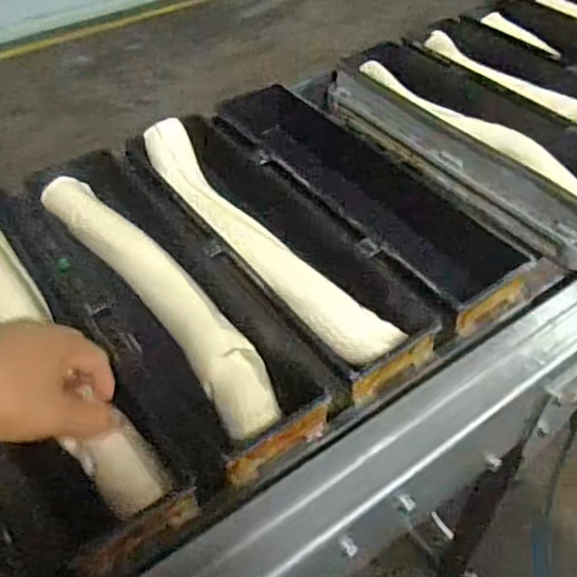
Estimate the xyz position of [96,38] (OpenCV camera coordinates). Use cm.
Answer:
(-78.1, -101.5, 254.6)

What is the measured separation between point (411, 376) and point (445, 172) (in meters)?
0.298

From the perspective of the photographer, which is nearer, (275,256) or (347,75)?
(275,256)

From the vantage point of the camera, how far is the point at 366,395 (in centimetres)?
47.8

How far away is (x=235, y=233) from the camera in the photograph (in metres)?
0.591

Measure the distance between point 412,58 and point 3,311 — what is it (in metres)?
0.578

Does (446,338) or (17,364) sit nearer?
(17,364)

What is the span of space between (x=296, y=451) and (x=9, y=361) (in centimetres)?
20.5

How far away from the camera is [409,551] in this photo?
1201 mm

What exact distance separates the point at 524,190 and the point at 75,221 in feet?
1.491

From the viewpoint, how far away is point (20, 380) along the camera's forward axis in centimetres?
38.2

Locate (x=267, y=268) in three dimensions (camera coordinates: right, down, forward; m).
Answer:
(-0.019, -0.018, 0.564)

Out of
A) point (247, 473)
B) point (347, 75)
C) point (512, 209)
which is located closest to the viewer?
point (247, 473)

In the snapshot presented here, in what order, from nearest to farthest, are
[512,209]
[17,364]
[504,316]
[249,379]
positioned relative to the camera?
[17,364] < [249,379] < [504,316] < [512,209]

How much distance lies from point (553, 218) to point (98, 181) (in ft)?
1.573

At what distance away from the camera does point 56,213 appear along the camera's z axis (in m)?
0.632

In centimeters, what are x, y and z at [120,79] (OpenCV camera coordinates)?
(-70.7, -88.2, 264.2)

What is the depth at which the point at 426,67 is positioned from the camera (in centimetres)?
79.7

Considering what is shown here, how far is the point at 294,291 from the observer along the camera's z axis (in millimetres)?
547

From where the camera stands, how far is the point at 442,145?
0.707 meters

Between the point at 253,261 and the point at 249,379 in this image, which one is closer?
the point at 249,379

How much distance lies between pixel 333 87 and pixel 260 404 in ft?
1.660

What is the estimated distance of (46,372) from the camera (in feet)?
1.299
